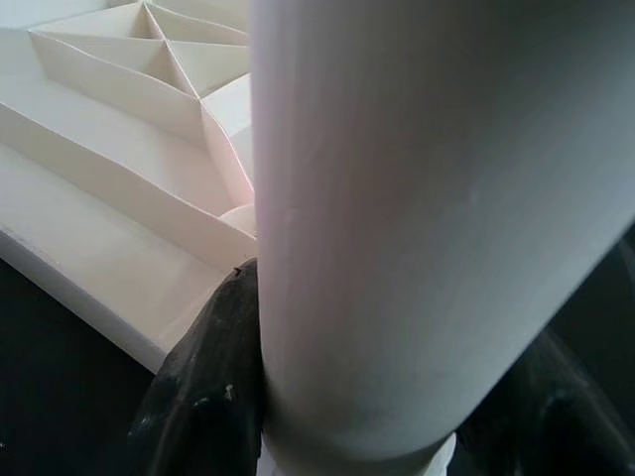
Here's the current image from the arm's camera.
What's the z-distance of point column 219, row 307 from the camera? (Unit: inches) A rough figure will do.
About 3 in.

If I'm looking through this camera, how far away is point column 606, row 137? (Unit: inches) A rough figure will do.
About 2 in.

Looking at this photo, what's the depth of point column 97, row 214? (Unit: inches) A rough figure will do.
About 8 in.

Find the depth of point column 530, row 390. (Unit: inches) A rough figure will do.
About 2 in.

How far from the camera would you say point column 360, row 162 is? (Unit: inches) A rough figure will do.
About 2 in.

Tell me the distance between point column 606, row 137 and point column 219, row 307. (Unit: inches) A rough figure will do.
About 2 in.

